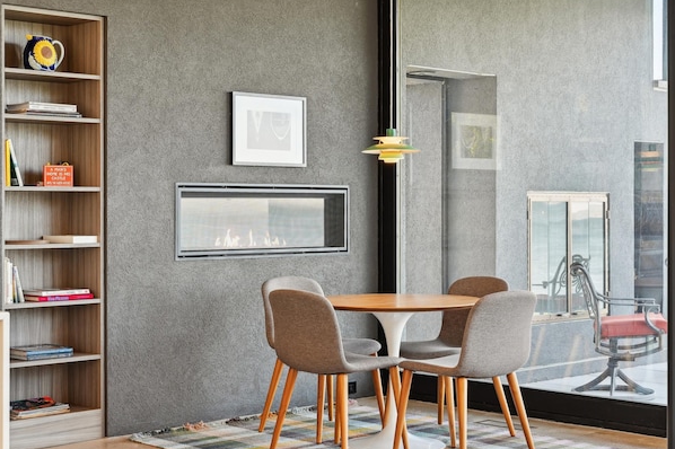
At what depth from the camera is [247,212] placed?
6102 millimetres

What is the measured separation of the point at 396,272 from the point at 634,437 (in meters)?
1.88

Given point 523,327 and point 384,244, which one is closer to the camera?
point 523,327

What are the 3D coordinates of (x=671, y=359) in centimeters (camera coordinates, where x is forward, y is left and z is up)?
(213, -68, -27)

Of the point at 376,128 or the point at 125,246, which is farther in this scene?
the point at 376,128

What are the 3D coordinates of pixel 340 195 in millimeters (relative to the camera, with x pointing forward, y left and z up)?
(6540, -18, 180)

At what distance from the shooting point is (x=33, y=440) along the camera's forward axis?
17.0ft

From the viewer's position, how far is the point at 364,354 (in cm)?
538

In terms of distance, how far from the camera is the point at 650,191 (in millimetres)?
5386

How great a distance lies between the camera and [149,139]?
5.60 m

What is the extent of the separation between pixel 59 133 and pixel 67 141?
60 millimetres

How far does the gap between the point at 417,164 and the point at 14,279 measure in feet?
8.53

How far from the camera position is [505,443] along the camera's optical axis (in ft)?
17.2

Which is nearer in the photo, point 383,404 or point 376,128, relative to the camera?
point 383,404

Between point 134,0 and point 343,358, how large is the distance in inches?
88.6

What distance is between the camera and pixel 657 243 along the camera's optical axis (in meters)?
5.35

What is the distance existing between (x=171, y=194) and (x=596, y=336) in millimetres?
2407

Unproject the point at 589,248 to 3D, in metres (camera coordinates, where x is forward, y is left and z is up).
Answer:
(5.61, -1.35, -0.13)

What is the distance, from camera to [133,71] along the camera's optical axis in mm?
5525

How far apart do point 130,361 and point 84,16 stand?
5.96ft

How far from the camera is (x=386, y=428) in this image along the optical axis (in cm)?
522
